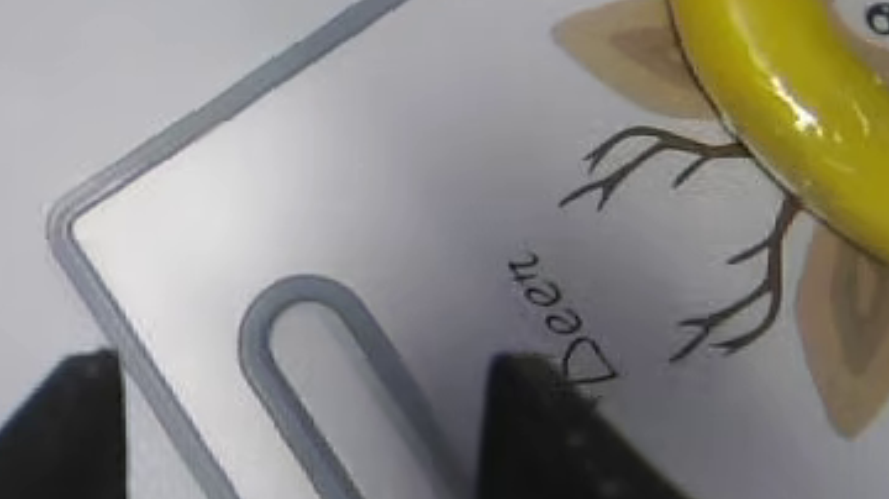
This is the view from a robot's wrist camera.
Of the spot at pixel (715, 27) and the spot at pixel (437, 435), the spot at pixel (715, 27) is higher.
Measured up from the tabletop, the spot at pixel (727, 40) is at 0.035 m.
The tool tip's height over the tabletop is 0.237 m.
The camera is 0.360 m above the tabletop.
